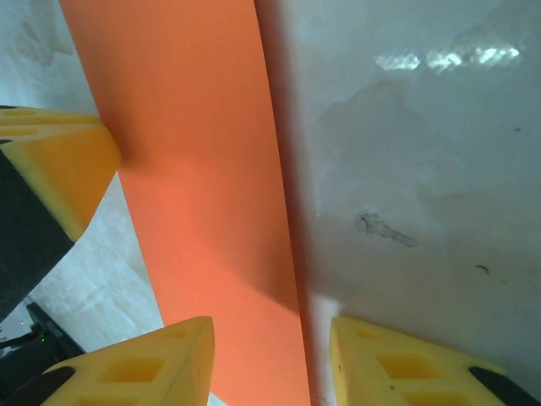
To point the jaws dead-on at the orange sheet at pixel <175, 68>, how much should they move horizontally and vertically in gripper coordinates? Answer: Left: 2.8 centimeters; up: 6.7 centimeters.
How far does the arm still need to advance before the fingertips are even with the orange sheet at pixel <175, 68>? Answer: About 3.7 centimeters.
